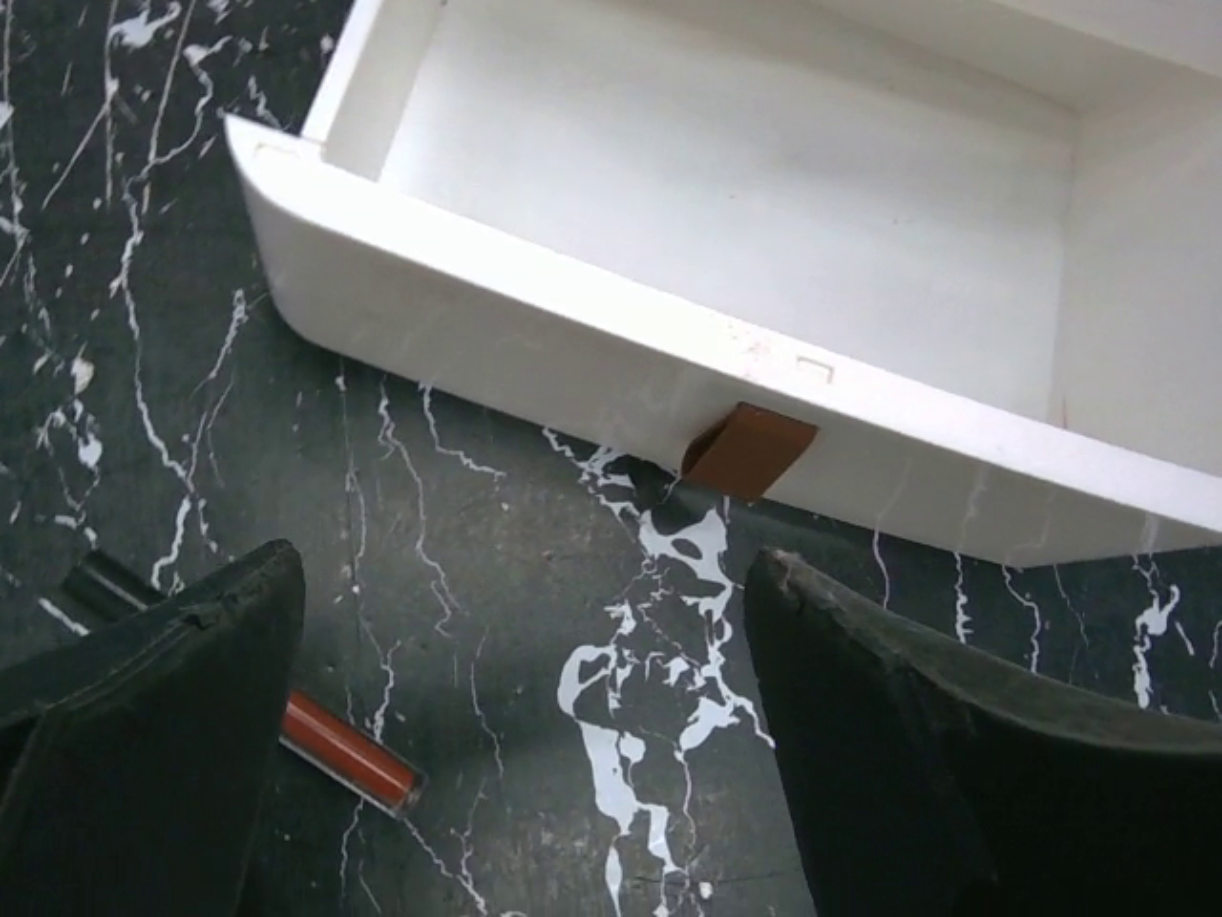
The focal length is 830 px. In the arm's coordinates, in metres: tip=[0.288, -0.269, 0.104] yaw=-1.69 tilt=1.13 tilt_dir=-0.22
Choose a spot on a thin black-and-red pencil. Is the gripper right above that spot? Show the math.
Thin black-and-red pencil: at (350, 751)
Where the gripper would land: (460, 603)
Offset right in the image: about -0.029 m
Offset up in the image: about -0.039 m
Image right, in the arm's axes = (cos(yaw), sin(yaw)) = (cos(-1.69), sin(-1.69)) = (-0.119, -0.993)
Image up, in the arm's axes = (-sin(yaw), cos(yaw)) = (0.993, -0.119)
Move = offset right * image right + offset up * image up = -0.029 * (-0.119, -0.993) + (-0.039) * (0.993, -0.119) = (-0.035, 0.033) m
New position = tip + move = (0.288, -0.269) + (-0.035, 0.033) = (0.253, -0.236) m
Distance to move = sqrt((-0.035)^2 + 0.033^2) = 0.048 m
Lined up (within 0.02 m)? 0.048 >= 0.02, so no
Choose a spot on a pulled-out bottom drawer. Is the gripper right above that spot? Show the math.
Pulled-out bottom drawer: at (736, 213)
Where the gripper would land: (460, 603)
Offset right in the image: about 0.085 m
Offset up in the image: about 0.124 m
Image right, in the arm's axes = (cos(yaw), sin(yaw)) = (cos(-1.69), sin(-1.69)) = (-0.119, -0.993)
Image up, in the arm's axes = (-sin(yaw), cos(yaw)) = (0.993, -0.119)
Move = offset right * image right + offset up * image up = 0.085 * (-0.119, -0.993) + 0.124 * (0.993, -0.119) = (0.113, -0.099) m
New position = tip + move = (0.288, -0.269) + (0.113, -0.099) = (0.401, -0.368) m
Distance to move = sqrt(0.113^2 + (-0.099)^2) = 0.150 m
Lined up (within 0.02 m)? 0.150 >= 0.02, so no
